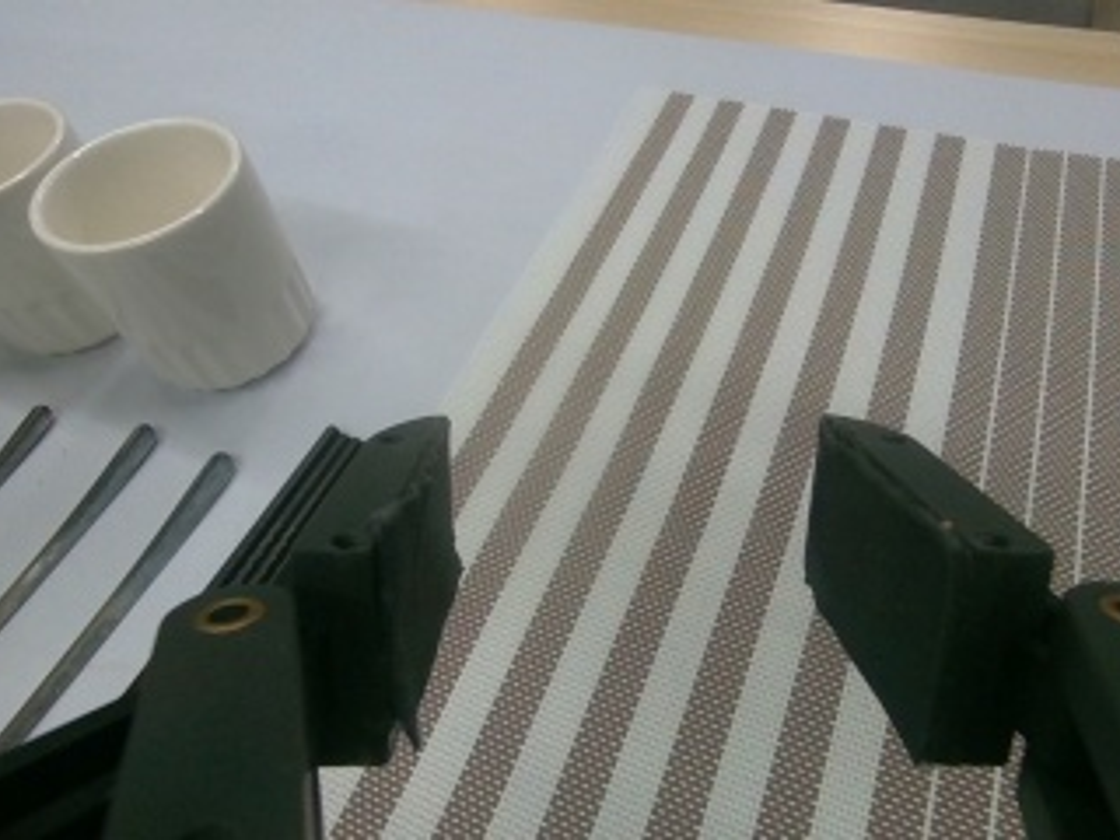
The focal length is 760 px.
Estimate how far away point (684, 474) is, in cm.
22.6
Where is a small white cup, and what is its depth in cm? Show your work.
Location: (190, 218)
Edge pixels: (112, 311), (262, 185)
Apparent size = √((262 - 112)² + (311 - 185)²) = 196 px
True size ≈ 5.8 cm
Depth = focal length · true size / apparent size = 760 · 5.8 / 196 = 22.5 cm
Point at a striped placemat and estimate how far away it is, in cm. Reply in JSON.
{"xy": [1034, 306], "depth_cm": 25.0}
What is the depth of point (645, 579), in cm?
20.8
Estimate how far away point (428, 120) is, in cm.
34.7
